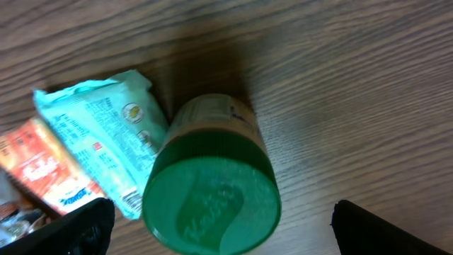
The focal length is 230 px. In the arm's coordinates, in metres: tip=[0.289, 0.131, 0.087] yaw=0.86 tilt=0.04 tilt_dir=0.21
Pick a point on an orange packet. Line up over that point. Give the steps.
Orange packet: at (34, 168)
Going straight down, the gripper lands at: (223, 195)
Gap right in the image ≈ -0.135 m
Gap up in the image ≈ -0.027 m (as if seen from straight overhead; perspective puts the point's pixel above the landing spot)
Image right, in the arm's axes = (cos(yaw), sin(yaw)) = (cos(0.86), sin(0.86)) = (0.652, 0.758)
Image up, in the arm's axes = (-sin(yaw), cos(yaw)) = (-0.758, 0.652)
Move = gap right * image right + gap up * image up = -0.135 * (0.652, 0.758) + (-0.027) * (-0.758, 0.652) = (-0.068, -0.120) m
Goal = tip + move = (0.289, 0.131) + (-0.068, -0.120) = (0.221, 0.011) m
Distance to move = sqrt((-0.068)^2 + (-0.120)^2) = 0.138 m
Lined up already (within 0.02 m)? 0.138 >= 0.02, so no
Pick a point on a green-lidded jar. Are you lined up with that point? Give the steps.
Green-lidded jar: at (211, 204)
Going straight down, the gripper lands at: (223, 195)
Gap right in the image ≈ -0.006 m
Gap up in the image ≈ -0.005 m
Image right, in the arm's axes = (cos(yaw), sin(yaw)) = (cos(0.86), sin(0.86)) = (0.652, 0.758)
Image up, in the arm's axes = (-sin(yaw), cos(yaw)) = (-0.758, 0.652)
Move = gap right * image right + gap up * image up = -0.006 * (0.652, 0.758) + (-0.005) * (-0.758, 0.652) = (0.000, -0.008) m
Goal = tip + move = (0.289, 0.131) + (0.000, -0.008) = (0.289, 0.123) m
Distance to move = sqrt(0.000^2 + (-0.008)^2) = 0.008 m
Lined up (within 0.02 m)? 0.008 < 0.02, so yes
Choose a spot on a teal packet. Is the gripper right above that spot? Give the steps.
Teal packet: at (98, 133)
Going straight down, the gripper lands at: (223, 195)
Gap right in the image ≈ -0.082 m
Gap up in the image ≈ 0.002 m
Image right, in the arm's axes = (cos(yaw), sin(yaw)) = (cos(0.86), sin(0.86)) = (0.652, 0.758)
Image up, in the arm's axes = (-sin(yaw), cos(yaw)) = (-0.758, 0.652)
Move = gap right * image right + gap up * image up = -0.082 * (0.652, 0.758) + 0.002 * (-0.758, 0.652) = (-0.055, -0.061) m
Goal = tip + move = (0.289, 0.131) + (-0.055, -0.061) = (0.234, 0.070) m
Distance to move = sqrt((-0.055)^2 + (-0.061)^2) = 0.082 m
Lined up (within 0.02 m)? 0.082 >= 0.02, so no
